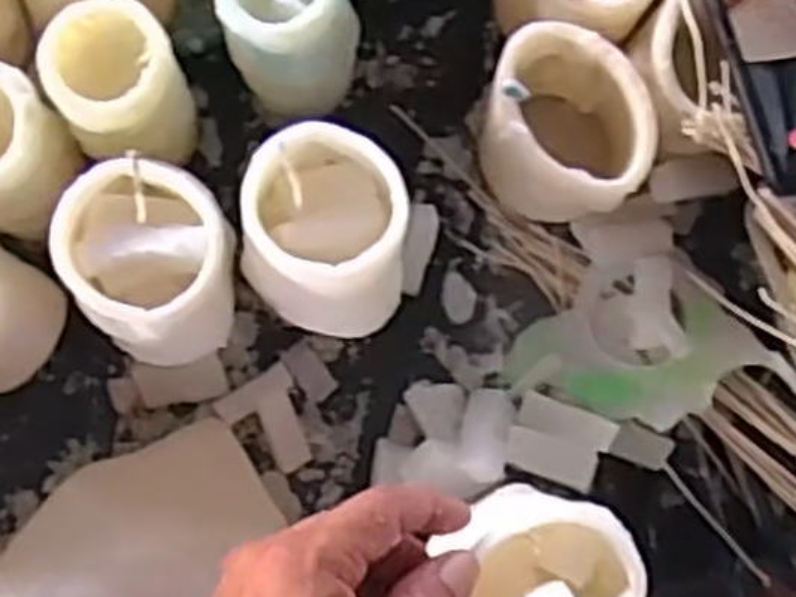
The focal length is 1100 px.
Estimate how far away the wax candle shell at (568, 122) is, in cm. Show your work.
Opposite edges: (567, 23), (567, 223)
True size ≈ 8.9 cm
Size in pixels = 223 − 23 = 200 px
Depth = focal length × true size / size in pixels = 1100 × 8.9 / 200 = 49.0 cm
